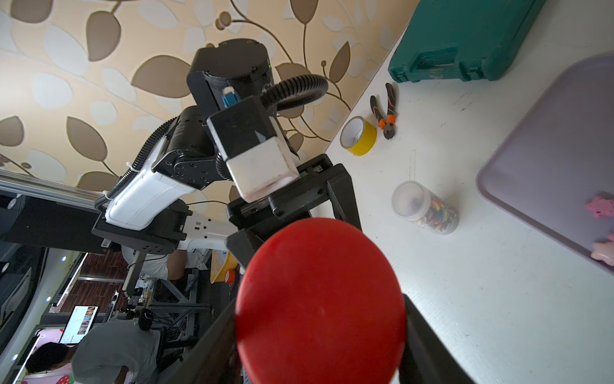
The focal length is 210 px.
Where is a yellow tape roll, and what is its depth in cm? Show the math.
Pixel: (359, 133)
Edge pixels: (344, 126), (372, 147)
Size in pixels = √((372 - 344)² + (147 - 126)²) = 35 px
Real size ≈ 10.1 cm
Depth = focal length · real size / size in pixels = 210 · 10.1 / 35 = 60.6 cm
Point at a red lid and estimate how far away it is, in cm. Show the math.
Pixel: (320, 307)
Edge pixels: (236, 301), (403, 301)
Size in pixels = 403 - 236 = 167 px
Real size ≈ 6.5 cm
Depth = focal length · real size / size in pixels = 210 · 6.5 / 167 = 8.2 cm
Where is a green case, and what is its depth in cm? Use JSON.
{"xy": [461, 40], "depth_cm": 39.7}
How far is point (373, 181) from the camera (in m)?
0.535
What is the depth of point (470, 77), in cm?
41.0
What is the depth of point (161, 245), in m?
0.381
